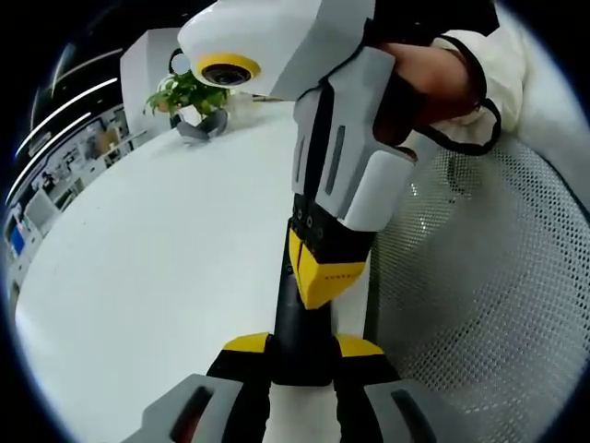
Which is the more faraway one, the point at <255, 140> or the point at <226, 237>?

The farther one is the point at <255, 140>.

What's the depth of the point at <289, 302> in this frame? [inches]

About 4.7 in from the camera.

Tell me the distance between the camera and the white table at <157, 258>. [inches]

Around 6.7 in.

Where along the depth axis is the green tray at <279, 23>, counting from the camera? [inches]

I can't see the green tray here.

